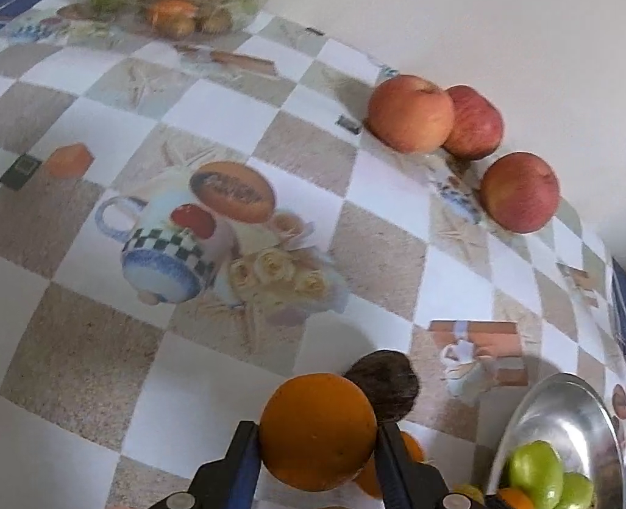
Looking at this photo, what's the depth of pixel column 451, row 213 in cm? Answer: 29.5 cm
Quick one: depth of pixel column 459, row 392 in cm? Answer: 21.7 cm
I want the depth gap: how far behind pixel column 142, row 376 is pixel column 395, row 344 in cm? Answer: 6.3 cm
Checking: how far is pixel column 393, row 248 from my camera right now in cm? Answer: 24.5 cm
How far into the scene is pixel column 96, row 251, counting from the camera in cm? Answer: 17.0 cm
What is the distance between the camera and pixel column 99, row 268 in cm? Answer: 16.7 cm
